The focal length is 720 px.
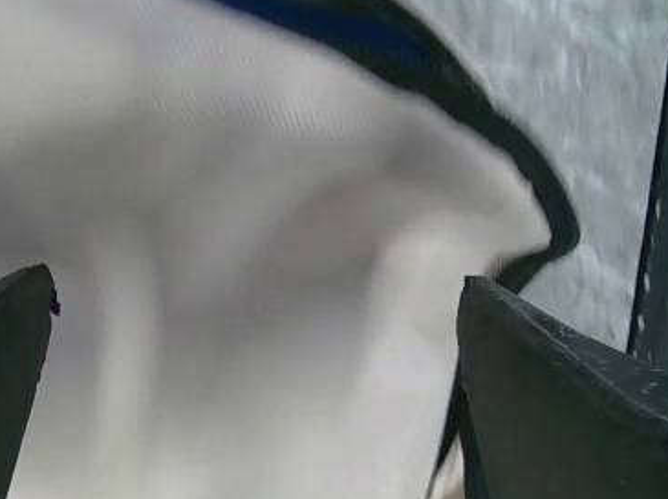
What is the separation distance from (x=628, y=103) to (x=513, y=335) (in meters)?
0.302

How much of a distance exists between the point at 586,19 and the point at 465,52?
0.228 ft

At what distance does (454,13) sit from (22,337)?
28.9 cm

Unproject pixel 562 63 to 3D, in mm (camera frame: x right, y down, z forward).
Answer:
(117, -96, 369)

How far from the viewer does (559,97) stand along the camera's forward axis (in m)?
0.368

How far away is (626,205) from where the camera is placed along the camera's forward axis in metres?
0.375

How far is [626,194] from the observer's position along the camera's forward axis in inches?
14.78

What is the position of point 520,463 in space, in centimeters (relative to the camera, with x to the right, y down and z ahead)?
(2.8, 3.2, 11.3)

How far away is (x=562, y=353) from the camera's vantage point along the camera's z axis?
4.04 inches

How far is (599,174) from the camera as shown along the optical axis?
1.222 ft

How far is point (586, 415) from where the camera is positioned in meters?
0.090

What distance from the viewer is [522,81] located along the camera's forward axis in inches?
14.33

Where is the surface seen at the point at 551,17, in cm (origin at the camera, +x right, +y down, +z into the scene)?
(11.2, -11.9, 36.8)

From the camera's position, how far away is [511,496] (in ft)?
0.386

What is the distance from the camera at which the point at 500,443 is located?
123 millimetres
